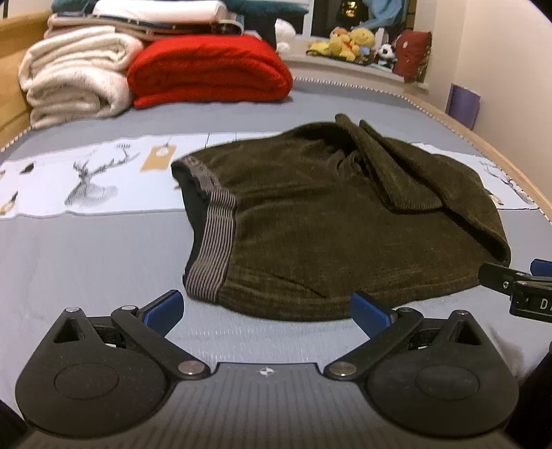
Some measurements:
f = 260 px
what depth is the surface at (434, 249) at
339 mm
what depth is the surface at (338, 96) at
1059 mm
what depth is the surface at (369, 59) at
1312 mm
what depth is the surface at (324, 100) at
958 mm
